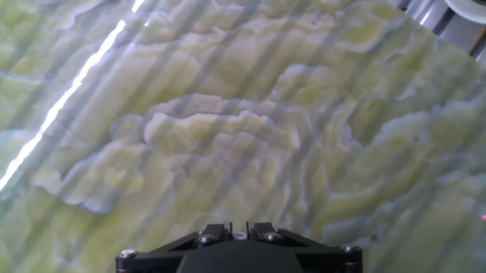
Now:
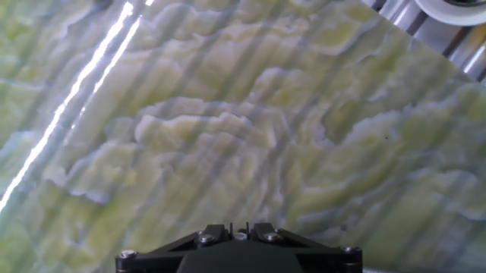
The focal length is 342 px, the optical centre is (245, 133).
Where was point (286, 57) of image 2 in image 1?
[311, 54]
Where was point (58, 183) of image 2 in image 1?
[50, 189]
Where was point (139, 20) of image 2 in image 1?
[154, 11]
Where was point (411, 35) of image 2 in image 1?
[437, 35]
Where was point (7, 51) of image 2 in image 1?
[2, 40]
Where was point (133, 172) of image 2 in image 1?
[139, 177]
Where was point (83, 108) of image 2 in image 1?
[87, 105]
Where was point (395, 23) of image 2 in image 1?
[421, 23]
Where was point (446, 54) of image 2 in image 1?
[472, 55]
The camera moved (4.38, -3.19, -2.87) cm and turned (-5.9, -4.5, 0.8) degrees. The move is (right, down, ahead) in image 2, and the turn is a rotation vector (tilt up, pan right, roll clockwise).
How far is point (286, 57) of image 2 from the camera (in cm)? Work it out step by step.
Same point in image 1: (311, 54)
Lens distortion: small
Without the rotation = (311, 54) rotated by (5.9, 4.5, -0.8) degrees = (340, 13)
Shift in x = 340 - 286 = 54 px
Pixels from centre = 340 - 245 = 95 px
Depth = (focal length * move right - pixels from centre * move ahead) / shift = (342 * 4.38 - 95 * (-2.87)) / 54 = (1497.96 - (-272.65)) / 54 = 1770.61 / 54 = 32.8 cm
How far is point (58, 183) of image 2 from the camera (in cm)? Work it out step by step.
Same point in image 1: (50, 189)
Lens distortion: small
Without the rotation = (50, 189) rotated by (5.9, 4.5, -0.8) degrees = (87, 154)
Shift in x = 87 - 58 = 29 px
Pixels from centre = 87 - 245 = -158 px
Depth = (focal length * move right - pixels from centre * move ahead) / shift = (342 * 4.38 - (-158) * (-2.87)) / 29 = (1497.96 - 453.46) / 29 = 1044.5 / 29 = 36.0 cm
